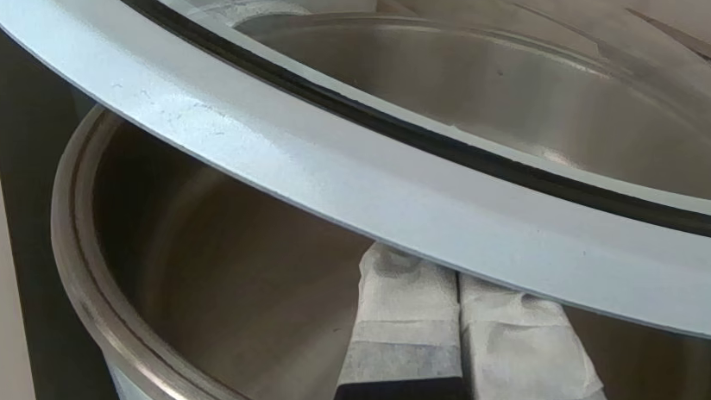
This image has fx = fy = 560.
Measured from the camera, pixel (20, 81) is 0.521 metres away.
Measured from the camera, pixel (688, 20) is 0.376 metres away.
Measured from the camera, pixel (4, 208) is 0.380 metres away.
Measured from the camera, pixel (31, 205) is 0.381 metres away.
